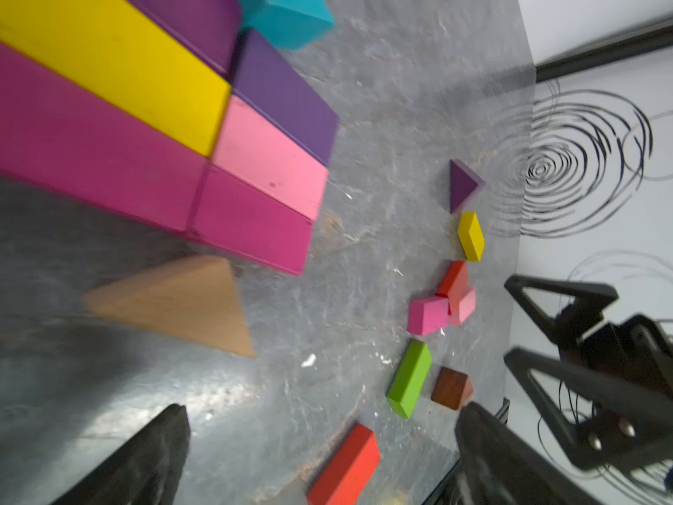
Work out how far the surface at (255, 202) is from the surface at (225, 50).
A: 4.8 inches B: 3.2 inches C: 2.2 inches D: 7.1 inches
C

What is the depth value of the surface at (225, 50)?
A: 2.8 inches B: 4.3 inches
B

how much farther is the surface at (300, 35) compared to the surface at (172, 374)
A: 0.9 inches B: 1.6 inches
A

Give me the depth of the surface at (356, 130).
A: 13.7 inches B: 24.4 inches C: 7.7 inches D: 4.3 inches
C

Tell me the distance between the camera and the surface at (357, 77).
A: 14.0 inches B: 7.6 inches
B

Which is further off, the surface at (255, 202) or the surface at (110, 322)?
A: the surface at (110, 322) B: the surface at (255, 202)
B

